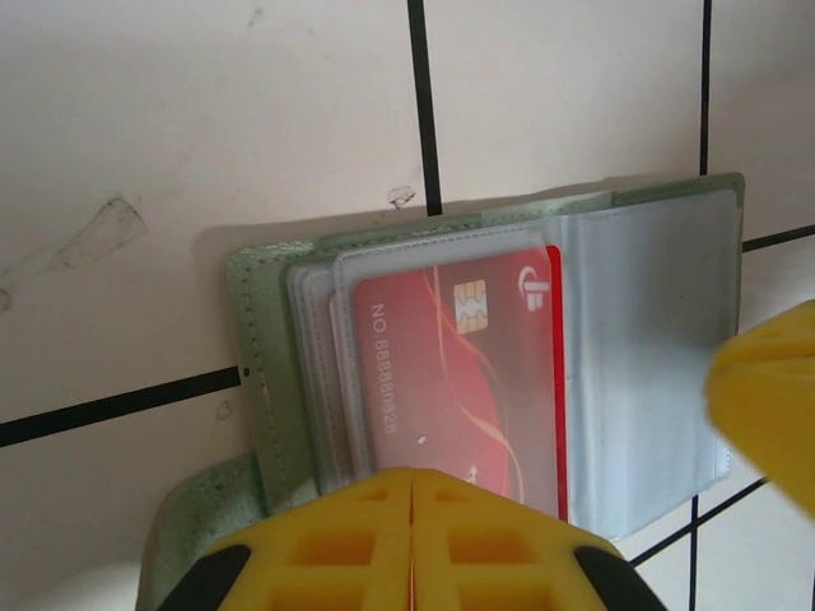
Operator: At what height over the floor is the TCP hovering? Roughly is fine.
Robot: The fingertips are 2 centimetres off the floor.
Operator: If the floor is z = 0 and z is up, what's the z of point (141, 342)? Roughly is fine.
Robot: Measured up from the floor, point (141, 342) is at 0 centimetres.
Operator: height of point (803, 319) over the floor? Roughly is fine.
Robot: Point (803, 319) is 4 centimetres above the floor.
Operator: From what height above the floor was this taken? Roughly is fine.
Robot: The camera is 10 centimetres above the floor.
